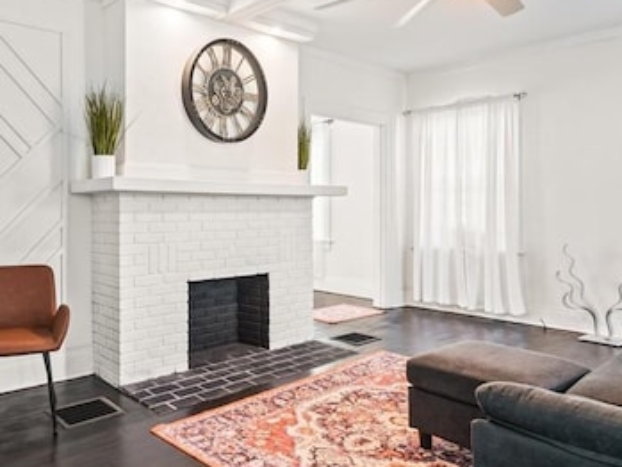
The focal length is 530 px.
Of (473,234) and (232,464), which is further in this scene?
(473,234)

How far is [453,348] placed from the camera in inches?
114

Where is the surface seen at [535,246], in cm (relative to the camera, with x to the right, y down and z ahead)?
(225, 14, 602)

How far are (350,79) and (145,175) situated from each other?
3192 millimetres

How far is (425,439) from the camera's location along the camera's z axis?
277 centimetres

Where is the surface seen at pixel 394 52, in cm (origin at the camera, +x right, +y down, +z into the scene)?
(83, -191, 590)

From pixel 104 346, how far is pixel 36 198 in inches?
46.0

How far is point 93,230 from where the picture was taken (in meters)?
3.74

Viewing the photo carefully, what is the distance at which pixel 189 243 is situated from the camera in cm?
395

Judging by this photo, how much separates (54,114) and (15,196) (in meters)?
0.66

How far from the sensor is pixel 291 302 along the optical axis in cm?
476

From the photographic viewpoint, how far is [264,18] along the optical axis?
14.5 feet

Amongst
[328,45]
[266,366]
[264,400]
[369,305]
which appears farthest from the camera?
[369,305]

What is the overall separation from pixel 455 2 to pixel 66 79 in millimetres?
3104

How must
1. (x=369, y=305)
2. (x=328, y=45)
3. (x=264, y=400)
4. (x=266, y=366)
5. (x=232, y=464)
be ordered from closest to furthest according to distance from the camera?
(x=232, y=464)
(x=264, y=400)
(x=266, y=366)
(x=328, y=45)
(x=369, y=305)

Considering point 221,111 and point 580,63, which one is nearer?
point 221,111

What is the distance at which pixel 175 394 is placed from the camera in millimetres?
3374

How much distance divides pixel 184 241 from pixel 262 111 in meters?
1.36

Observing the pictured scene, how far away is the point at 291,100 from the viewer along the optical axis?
4.81m

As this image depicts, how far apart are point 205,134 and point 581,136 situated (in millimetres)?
3763

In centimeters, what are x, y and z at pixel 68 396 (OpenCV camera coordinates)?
(-160, 108, 325)

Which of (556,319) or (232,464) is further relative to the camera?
(556,319)

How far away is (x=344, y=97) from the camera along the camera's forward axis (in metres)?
6.07
